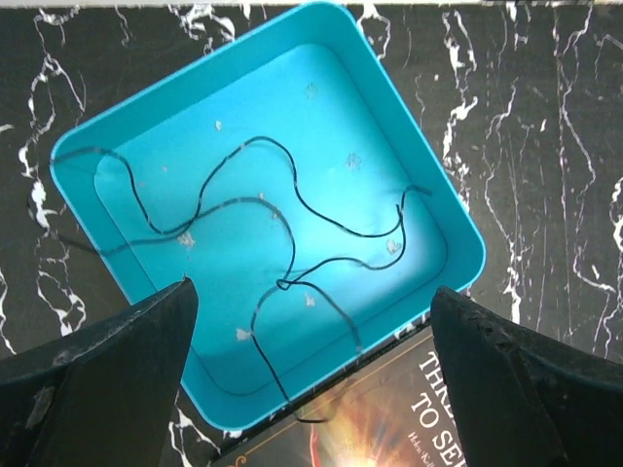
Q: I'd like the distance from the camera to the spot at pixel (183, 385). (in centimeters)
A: 22 cm
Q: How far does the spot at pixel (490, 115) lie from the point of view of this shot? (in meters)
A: 0.30 m
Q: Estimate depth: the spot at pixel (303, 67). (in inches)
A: 11 in
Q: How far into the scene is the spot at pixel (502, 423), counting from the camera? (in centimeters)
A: 9 cm
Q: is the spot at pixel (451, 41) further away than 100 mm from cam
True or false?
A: true
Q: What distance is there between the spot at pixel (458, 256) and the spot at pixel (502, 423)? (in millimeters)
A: 193 mm
